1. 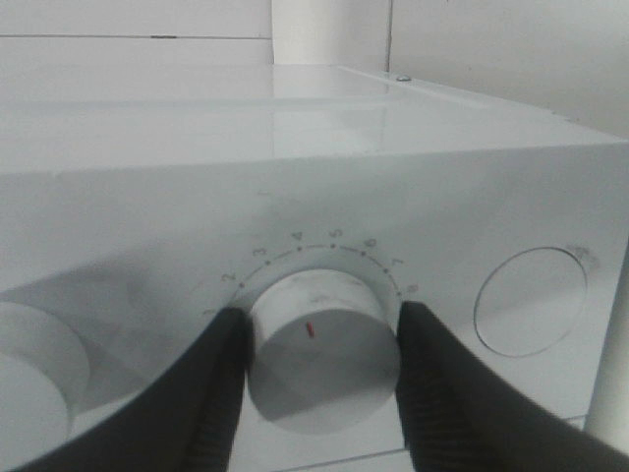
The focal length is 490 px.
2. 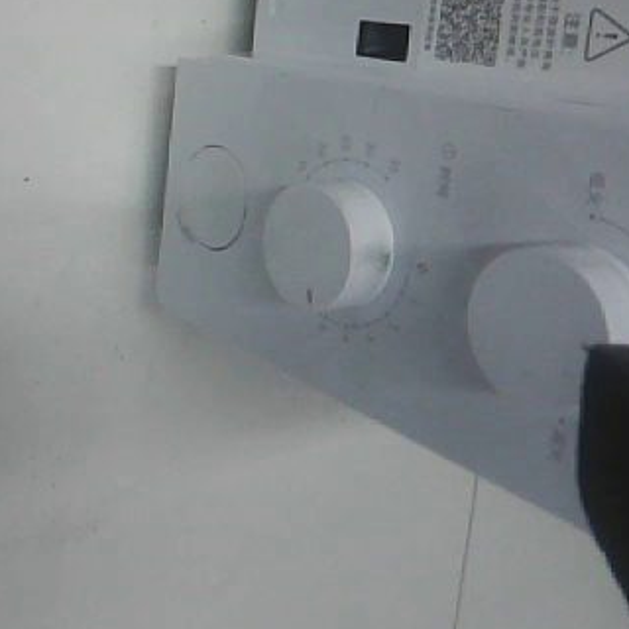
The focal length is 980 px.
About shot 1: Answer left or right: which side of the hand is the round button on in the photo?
Right
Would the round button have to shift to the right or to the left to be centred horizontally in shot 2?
Right
